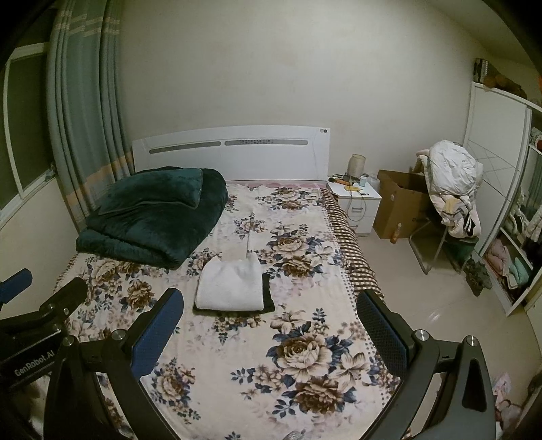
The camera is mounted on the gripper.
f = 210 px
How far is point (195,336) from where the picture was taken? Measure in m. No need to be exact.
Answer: 0.65 metres
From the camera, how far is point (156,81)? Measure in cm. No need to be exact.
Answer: 123 centimetres
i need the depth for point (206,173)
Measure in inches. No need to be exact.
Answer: 56 inches
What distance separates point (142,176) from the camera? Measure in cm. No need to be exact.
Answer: 112 centimetres
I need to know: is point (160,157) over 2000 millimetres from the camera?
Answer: no
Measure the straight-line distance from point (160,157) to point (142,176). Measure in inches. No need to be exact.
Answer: 24 inches
